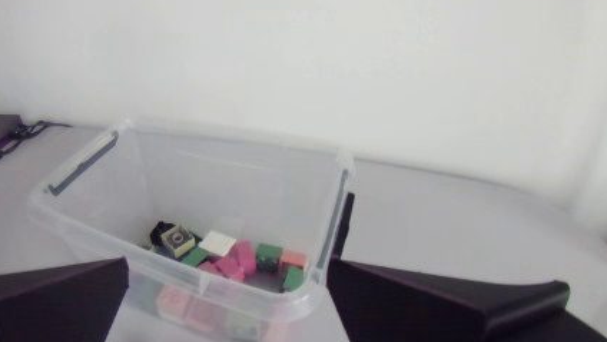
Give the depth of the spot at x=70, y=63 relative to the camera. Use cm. 60.4 cm.
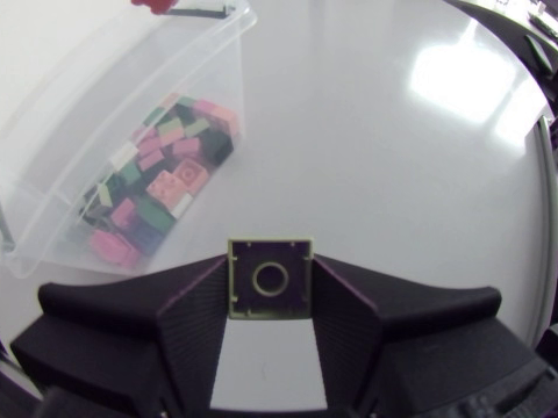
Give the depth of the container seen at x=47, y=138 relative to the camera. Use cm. 20.3 cm.
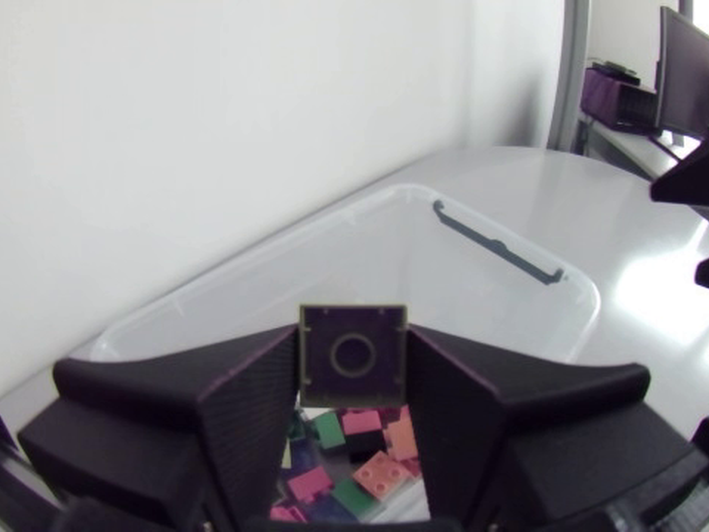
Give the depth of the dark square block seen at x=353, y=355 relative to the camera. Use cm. 9.6 cm.
